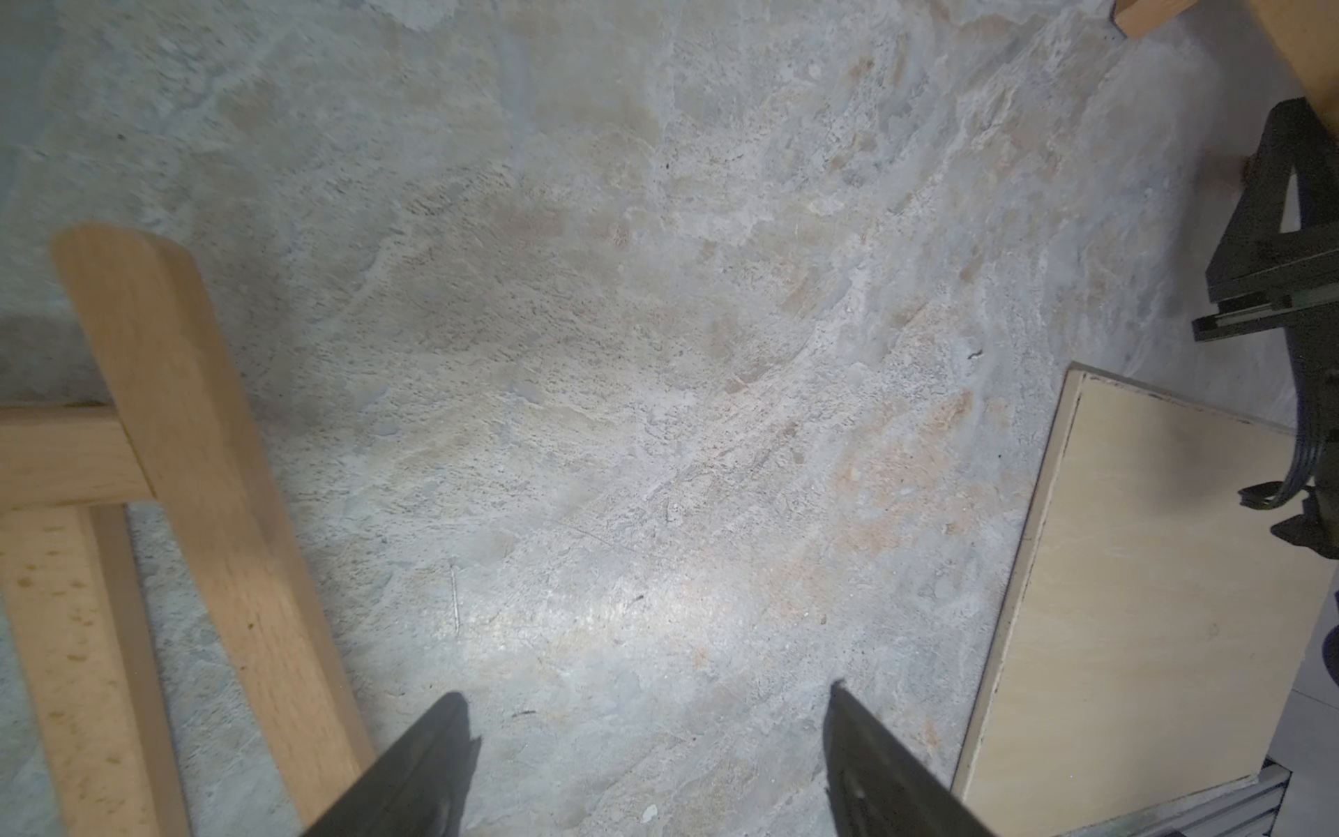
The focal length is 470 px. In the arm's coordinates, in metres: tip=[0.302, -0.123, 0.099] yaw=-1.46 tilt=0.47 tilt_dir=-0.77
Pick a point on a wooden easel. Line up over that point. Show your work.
Wooden easel: at (174, 448)
Spot straight below the gripper: (565, 545)
Gap right in the image ≈ -0.093 m
Gap up in the image ≈ 0.047 m
Image right, in the arm's axes = (cos(yaw), sin(yaw)) = (cos(-1.46), sin(-1.46)) = (0.111, -0.994)
Image up, in the arm's axes = (-sin(yaw), cos(yaw)) = (0.994, 0.111)
Move = gap right × image right + gap up × image up = -0.093 × (0.111, -0.994) + 0.047 × (0.994, 0.111) = (0.036, 0.098) m
Target = tip + move = (0.302, -0.123) + (0.036, 0.098) = (0.338, -0.025) m
Length of the move = √(0.036² + 0.098²) = 0.104 m
Lined up before the move (within 0.02 m)? 0.104 ≥ 0.02, so no
